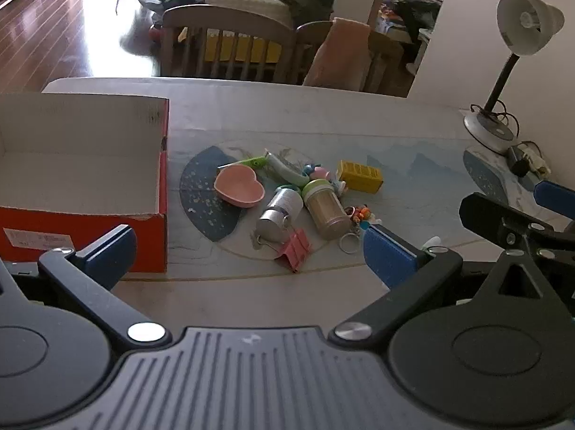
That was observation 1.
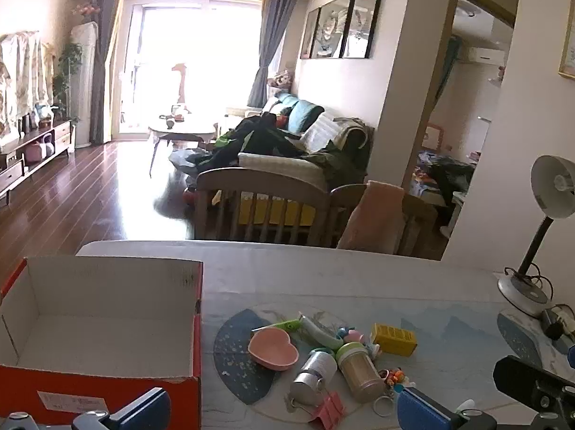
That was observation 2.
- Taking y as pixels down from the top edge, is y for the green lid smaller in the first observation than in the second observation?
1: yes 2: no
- 1
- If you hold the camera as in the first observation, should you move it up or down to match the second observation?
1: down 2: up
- 2
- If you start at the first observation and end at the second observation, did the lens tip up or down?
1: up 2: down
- 1
